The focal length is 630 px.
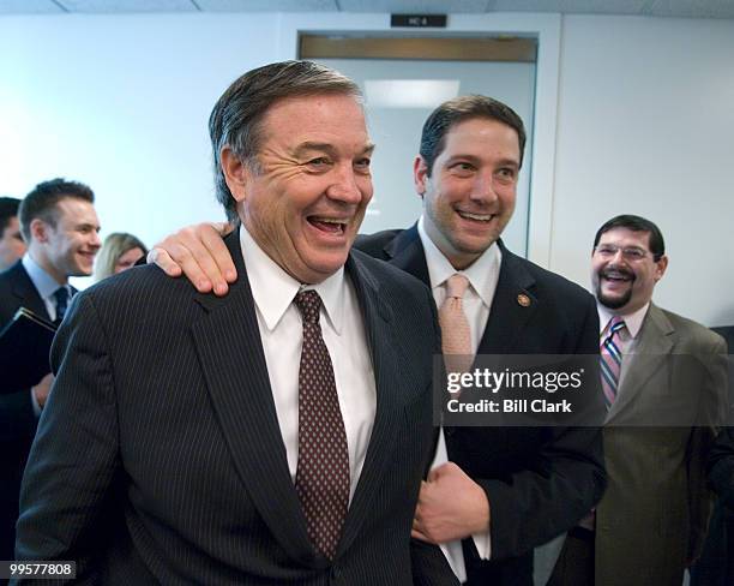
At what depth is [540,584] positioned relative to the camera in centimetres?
141

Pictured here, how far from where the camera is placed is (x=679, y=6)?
2104 mm

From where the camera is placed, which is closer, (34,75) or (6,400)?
(6,400)

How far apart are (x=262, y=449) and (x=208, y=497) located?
85mm

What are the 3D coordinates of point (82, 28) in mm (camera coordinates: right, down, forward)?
(-1363, -1265, 2998)

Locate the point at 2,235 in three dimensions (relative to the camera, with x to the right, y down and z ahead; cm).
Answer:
(-142, -22, 245)

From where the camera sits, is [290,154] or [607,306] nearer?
[290,154]

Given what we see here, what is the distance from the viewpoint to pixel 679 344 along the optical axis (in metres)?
1.66

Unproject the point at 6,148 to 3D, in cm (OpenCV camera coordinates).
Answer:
(-180, -72, 313)

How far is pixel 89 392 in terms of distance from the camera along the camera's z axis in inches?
29.8

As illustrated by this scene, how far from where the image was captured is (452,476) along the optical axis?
103cm

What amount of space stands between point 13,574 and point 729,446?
1.52 meters

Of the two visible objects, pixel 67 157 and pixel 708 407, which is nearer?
pixel 708 407

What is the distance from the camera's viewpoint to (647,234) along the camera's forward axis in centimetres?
171

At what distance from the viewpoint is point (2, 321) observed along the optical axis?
180 cm

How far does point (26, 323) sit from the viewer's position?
1.43 metres

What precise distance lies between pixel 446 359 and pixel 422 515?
314 millimetres

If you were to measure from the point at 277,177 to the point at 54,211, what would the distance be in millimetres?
1593

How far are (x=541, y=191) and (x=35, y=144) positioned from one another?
8.00 feet

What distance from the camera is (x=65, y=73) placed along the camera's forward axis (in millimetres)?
3043

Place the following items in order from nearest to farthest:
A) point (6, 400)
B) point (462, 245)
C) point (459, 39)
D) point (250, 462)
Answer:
point (250, 462), point (462, 245), point (6, 400), point (459, 39)

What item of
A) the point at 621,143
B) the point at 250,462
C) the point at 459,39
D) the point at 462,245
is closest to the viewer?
the point at 250,462

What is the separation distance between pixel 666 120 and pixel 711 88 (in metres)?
0.18
